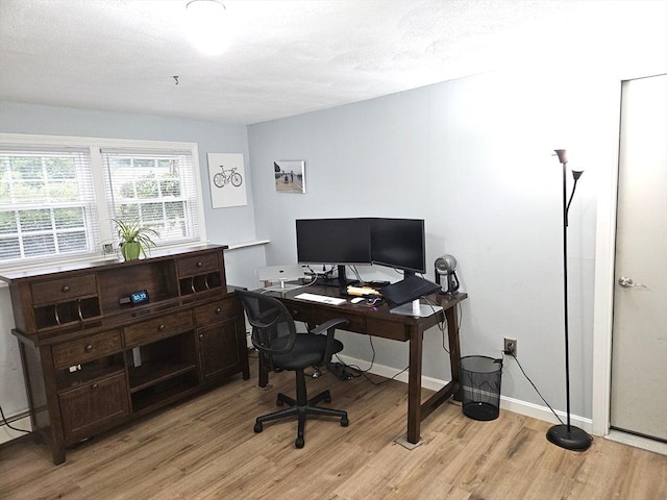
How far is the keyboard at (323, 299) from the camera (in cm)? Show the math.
Endpoints: (297, 295), (344, 303)
True size ≈ 33.6 cm
Size in the image = √((344 − 297)² + (303 − 295)²) = 48 px
Focal length ≈ 440 px
Depth = focal length × true size / size in the image = 440 × 33.6 / 48 = 308.0 cm
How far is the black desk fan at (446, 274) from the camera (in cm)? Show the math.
Endpoints: (444, 254), (449, 293)
True size ≈ 27.0 cm
Size in the image = √((449 − 444)² + (293 − 254)²) = 39 px
Depth = focal length × true size / size in the image = 440 × 27.0 / 39 = 304.6 cm
